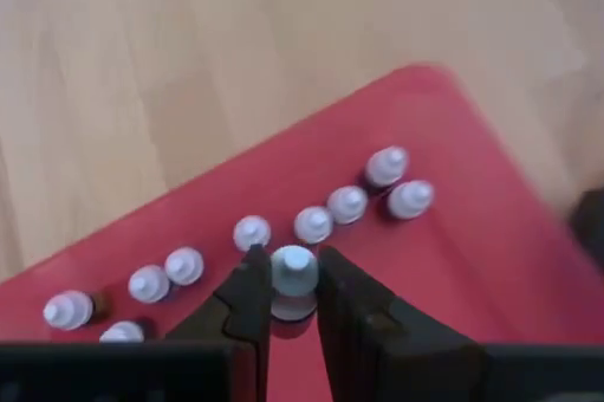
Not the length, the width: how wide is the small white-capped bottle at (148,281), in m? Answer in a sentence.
A gripper closing on the small white-capped bottle at (148,281) needs an opening of about 0.018 m.

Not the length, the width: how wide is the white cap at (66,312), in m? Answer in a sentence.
A gripper closing on the white cap at (66,312) needs an opening of about 0.023 m.

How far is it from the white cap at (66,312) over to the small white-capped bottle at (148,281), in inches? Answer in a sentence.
The white cap at (66,312) and the small white-capped bottle at (148,281) are 1.6 in apart.

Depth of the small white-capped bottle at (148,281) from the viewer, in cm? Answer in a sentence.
Along the camera's viewing axis, the small white-capped bottle at (148,281) is 17.9 cm out.

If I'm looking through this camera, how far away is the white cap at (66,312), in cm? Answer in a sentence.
Along the camera's viewing axis, the white cap at (66,312) is 17.7 cm out.

